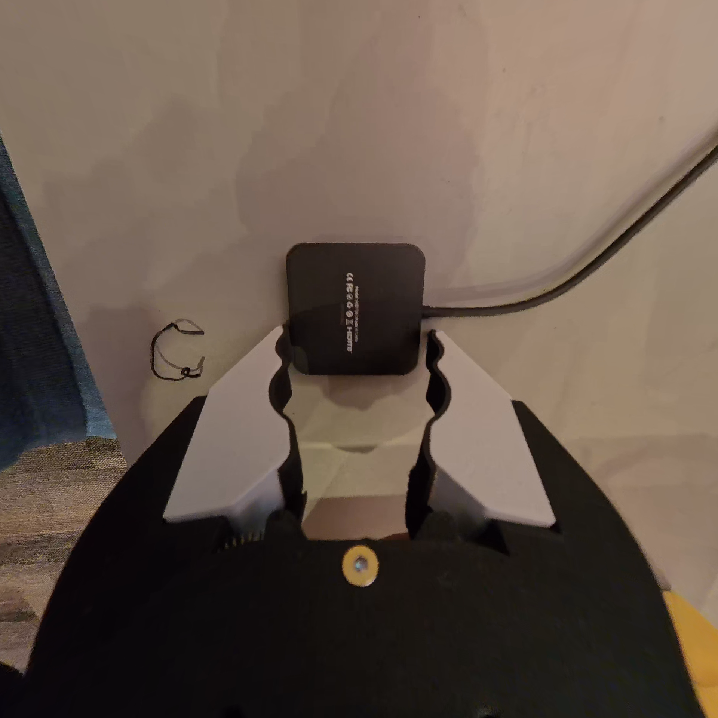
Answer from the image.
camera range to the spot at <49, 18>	11.5 cm
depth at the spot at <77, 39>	11.7 cm
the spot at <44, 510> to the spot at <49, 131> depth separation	94.9 cm
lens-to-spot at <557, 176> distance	13.2 cm
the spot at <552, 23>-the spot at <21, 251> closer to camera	the spot at <552, 23>
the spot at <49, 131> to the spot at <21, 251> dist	7.7 cm
